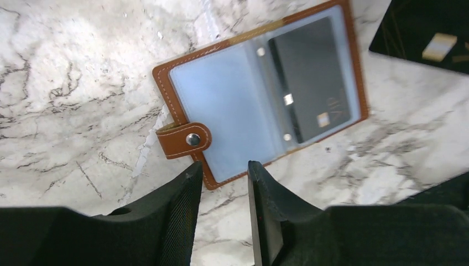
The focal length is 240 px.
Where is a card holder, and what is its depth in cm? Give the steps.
Location: (221, 105)
Edge pixels: (158, 138), (359, 59)
Size in pixels = sqrt((359 - 158)^2 + (138 - 59)^2) = 216 px
Actual size: about 17.2 cm
Depth = focal length * actual size / size in pixels = 240 * 17.2 / 216 = 19.1 cm
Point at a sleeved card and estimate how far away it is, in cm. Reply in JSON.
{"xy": [309, 83], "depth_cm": 19.0}
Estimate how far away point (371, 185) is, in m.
0.244
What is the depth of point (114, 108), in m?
0.167
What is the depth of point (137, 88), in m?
0.167
